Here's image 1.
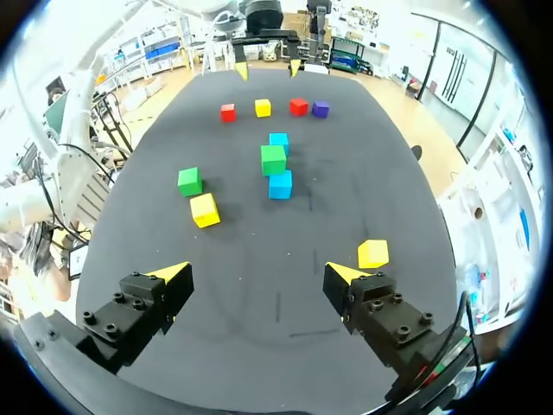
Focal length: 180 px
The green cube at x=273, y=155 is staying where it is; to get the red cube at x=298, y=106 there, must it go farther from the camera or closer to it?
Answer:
closer
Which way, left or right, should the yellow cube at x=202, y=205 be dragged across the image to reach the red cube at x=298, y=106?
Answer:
right
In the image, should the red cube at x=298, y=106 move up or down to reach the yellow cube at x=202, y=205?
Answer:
down
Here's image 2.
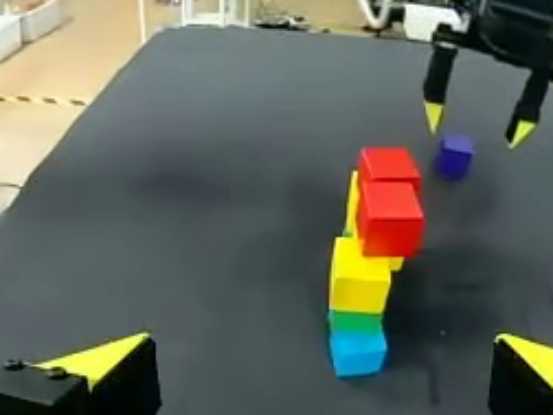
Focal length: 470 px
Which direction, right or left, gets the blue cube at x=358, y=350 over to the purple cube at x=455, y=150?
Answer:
right
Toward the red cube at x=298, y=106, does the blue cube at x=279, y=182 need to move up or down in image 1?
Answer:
up
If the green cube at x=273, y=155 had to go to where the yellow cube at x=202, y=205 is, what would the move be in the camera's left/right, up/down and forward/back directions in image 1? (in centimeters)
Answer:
left 9.0 cm / down 6.4 cm / back 0.6 cm
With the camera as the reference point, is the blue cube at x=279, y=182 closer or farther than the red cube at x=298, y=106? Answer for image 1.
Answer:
closer
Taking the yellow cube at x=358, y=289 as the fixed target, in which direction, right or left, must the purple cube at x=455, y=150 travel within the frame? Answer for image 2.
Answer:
left
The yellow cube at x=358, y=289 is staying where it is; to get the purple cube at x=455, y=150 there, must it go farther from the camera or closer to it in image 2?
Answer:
closer
